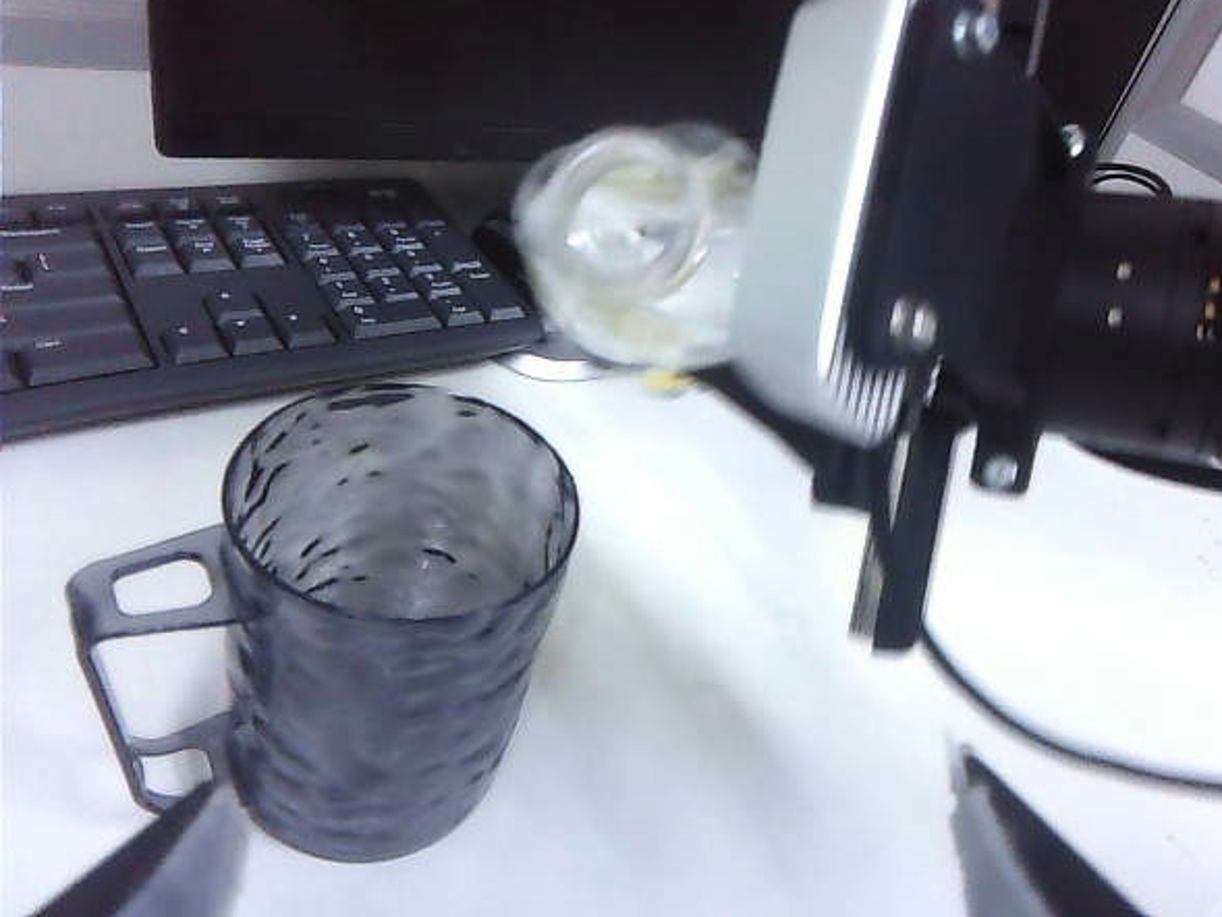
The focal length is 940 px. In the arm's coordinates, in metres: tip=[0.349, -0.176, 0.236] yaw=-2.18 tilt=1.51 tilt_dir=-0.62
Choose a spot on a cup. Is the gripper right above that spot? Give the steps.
Cup: at (384, 563)
Going straight down, the gripper lands: below the image
Offset right in the image: about -0.044 m
Offset up in the image: about 0.106 m
Image right, in the arm's axes = (cos(yaw), sin(yaw)) = (cos(-2.18), sin(-2.18)) = (-0.572, -0.820)
Image up, in the arm's axes = (-sin(yaw), cos(yaw)) = (0.820, -0.572)
Move = offset right * image right + offset up * image up = -0.044 * (-0.572, -0.820) + 0.106 * (0.820, -0.572) = (0.112, -0.025) m
Goal = tip + move = (0.349, -0.176) + (0.112, -0.025) = (0.461, -0.201) m
Distance to move = sqrt(0.112^2 + (-0.025)^2) = 0.115 m
Lined up (within 0.02 m)? 0.115 >= 0.02, so no
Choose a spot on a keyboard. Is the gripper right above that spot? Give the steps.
Keyboard: at (162, 299)
Going straight down, the gripper lands: below the image
Offset right in the image: about -0.162 m
Offset up in the image: about 0.254 m
Image right, in the arm's axes = (cos(yaw), sin(yaw)) = (cos(-2.18), sin(-2.18)) = (-0.572, -0.820)
Image up, in the arm's axes = (-sin(yaw), cos(yaw)) = (0.820, -0.572)
Move = offset right * image right + offset up * image up = -0.162 * (-0.572, -0.820) + 0.254 * (0.820, -0.572) = (0.301, -0.012) m
Goal = tip + move = (0.349, -0.176) + (0.301, -0.012) = (0.650, -0.188) m
Distance to move = sqrt(0.301^2 + (-0.012)^2) = 0.301 m
Lined up (within 0.02 m)? 0.301 >= 0.02, so no
